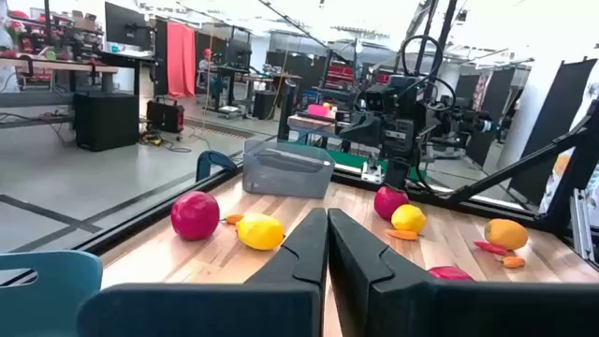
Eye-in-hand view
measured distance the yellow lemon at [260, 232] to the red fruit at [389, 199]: 0.287 m
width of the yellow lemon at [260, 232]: 0.065 m
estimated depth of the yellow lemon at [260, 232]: 0.417 m
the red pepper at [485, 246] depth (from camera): 0.543 m
